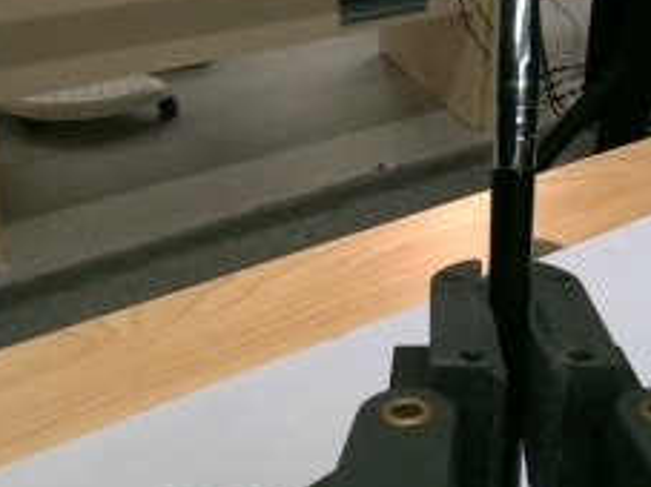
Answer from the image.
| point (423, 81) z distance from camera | 6.1 feet |
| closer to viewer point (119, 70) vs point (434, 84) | Point (119, 70) |
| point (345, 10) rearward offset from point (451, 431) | 4.3 feet |
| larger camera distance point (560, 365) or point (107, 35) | Point (107, 35) |
